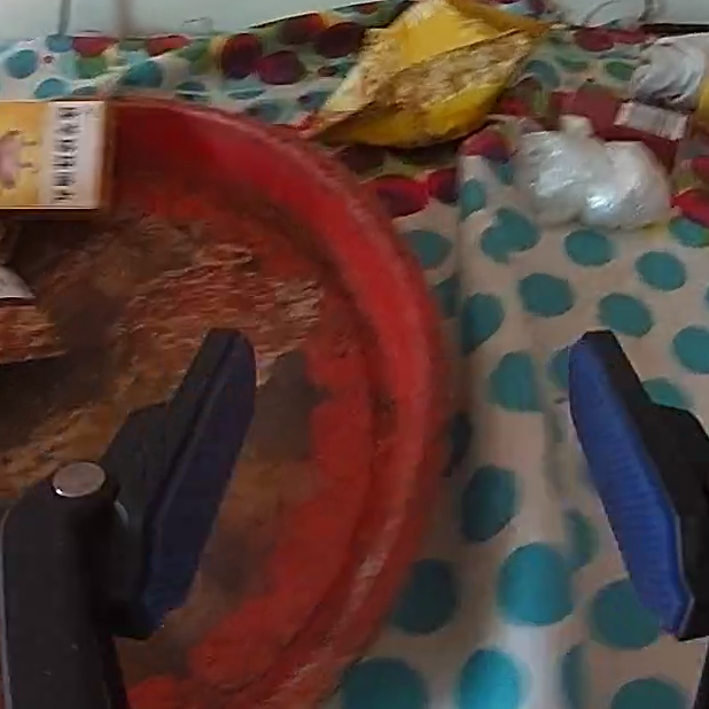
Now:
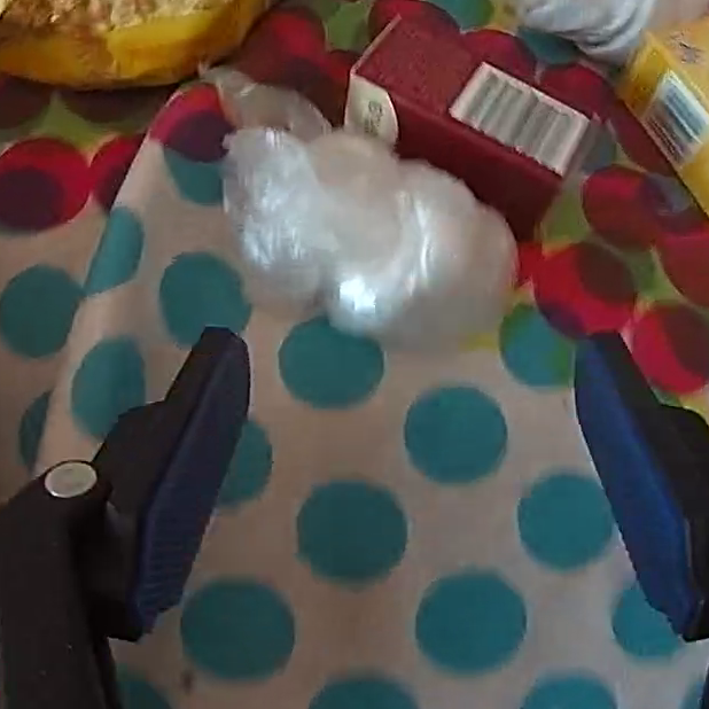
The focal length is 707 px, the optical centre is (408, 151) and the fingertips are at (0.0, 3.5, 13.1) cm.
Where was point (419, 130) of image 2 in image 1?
[607, 130]
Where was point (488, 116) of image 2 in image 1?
[638, 120]
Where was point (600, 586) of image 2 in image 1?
out of view
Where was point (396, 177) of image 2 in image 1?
[606, 147]
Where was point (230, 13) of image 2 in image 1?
[500, 87]
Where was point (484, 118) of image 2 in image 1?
[636, 122]
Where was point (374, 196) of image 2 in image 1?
[600, 154]
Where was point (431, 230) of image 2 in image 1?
[632, 163]
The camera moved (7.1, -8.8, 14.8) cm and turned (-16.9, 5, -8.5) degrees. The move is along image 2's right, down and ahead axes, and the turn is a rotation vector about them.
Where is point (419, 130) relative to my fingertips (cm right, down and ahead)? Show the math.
Match in image 1: (607, 130)
Lens distortion: small
With the camera's turn undone = (607, 130) rotated by (16.9, -5, 8.5) degrees = (566, -57)
Parallax in y = -57 − 130 = -187 px
Pixels from centre = -57 − 151 = -208 px
Depth = (focal length × move down − pixels from centre × move ahead) / parallax = (707 × (-8.8) − (-208) × 14.8) / (-187) = (-6221.6 − (-3078.4)) / (-187) = -3143.2 / (-187) = 16.8 cm
Right of the camera = (x − centre x) × depth / focal length = (419 − 408) × 16.8 / 707 = 0.3 cm
Down from the camera = (y − centre y) × depth / focal length = (130 − 151) × 16.8 / 707 = -0.5 cm
From the fingertips = (right, down, depth) − fingertips = (0.3, -0.5, 16.8) − (0.0, 3.5, 13.1) = (0.3, -4.0, 3.7) cm
Would closing now pinch that exact spot? no
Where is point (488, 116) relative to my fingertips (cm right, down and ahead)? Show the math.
Match in image 1: (638, 120)
Lens distortion: small
With the camera's turn undone = (638, 120) rotated by (16.9, -5, 8.5) degrees = (599, -62)
Parallax in y = -62 − 116 = -178 px
Pixels from centre = -62 − 151 = -213 px
Depth = (focal length × move down − pixels from centre × move ahead) / parallax = (707 × (-8.8) − (-213) × 14.8) / (-178) = (-6221.6 − (-3152.4)) / (-178) = -3069.2 / (-178) = 17.2 cm
Right of the camera = (x − centre x) × depth / focal length = (488 − 408) × 17.2 / 707 = 1.9 cm
Down from the camera = (y − centre y) × depth / focal length = (116 − 151) × 17.2 / 707 = -0.9 cm
From the fingertips = (right, down, depth) − fingertips = (1.9, -0.9, 17.2) − (0.0, 3.5, 13.1) = (1.9, -4.4, 4.1) cm
Would closing now pinch that exact spot? no
